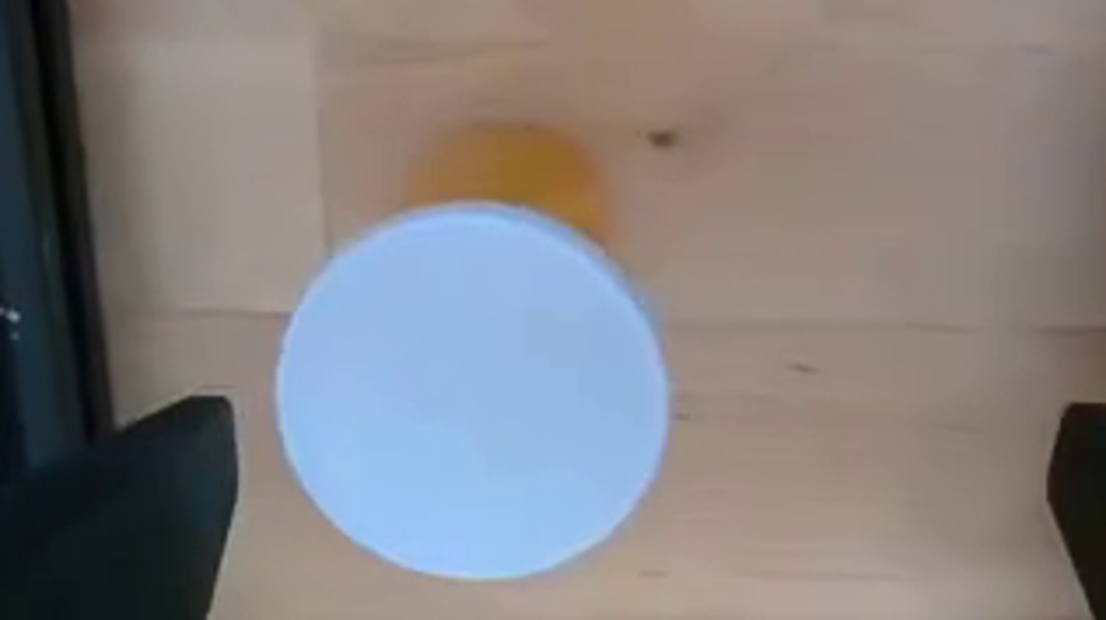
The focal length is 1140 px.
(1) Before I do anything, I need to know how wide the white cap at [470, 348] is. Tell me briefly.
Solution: 4.4 cm
